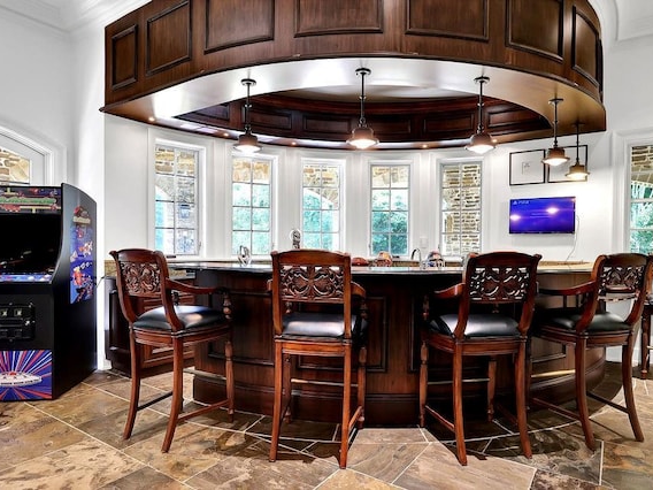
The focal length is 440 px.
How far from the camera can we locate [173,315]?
8.11ft

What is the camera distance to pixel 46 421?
9.56 feet

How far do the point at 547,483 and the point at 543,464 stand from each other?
0.68 ft

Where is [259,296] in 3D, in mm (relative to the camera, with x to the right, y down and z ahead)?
(-448, 341, 2918)

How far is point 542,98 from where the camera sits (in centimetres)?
365

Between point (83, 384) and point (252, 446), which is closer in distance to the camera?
point (252, 446)

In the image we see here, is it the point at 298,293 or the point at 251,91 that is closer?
the point at 298,293

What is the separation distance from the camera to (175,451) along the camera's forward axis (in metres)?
2.48

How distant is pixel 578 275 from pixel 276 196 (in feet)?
11.8

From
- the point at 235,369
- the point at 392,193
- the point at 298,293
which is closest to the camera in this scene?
the point at 298,293

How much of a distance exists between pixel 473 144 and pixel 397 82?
0.80m

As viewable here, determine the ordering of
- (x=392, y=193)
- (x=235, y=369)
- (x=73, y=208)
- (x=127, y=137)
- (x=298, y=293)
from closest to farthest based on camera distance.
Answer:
(x=298, y=293)
(x=235, y=369)
(x=73, y=208)
(x=127, y=137)
(x=392, y=193)

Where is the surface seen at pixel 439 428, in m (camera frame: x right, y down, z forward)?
(0.72, 1.16, 2.74)

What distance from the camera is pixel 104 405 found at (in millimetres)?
3194

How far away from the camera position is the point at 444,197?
19.0 ft

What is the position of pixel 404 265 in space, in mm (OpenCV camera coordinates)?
(1024, 265, 5715)

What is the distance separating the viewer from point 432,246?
18.9 ft

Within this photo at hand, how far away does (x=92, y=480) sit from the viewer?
218cm

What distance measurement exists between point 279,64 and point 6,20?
275 cm

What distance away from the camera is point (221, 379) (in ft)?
10.3

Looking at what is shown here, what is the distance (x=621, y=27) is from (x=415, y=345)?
4036 mm

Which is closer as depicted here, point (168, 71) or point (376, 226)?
point (168, 71)

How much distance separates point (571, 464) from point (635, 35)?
14.1ft
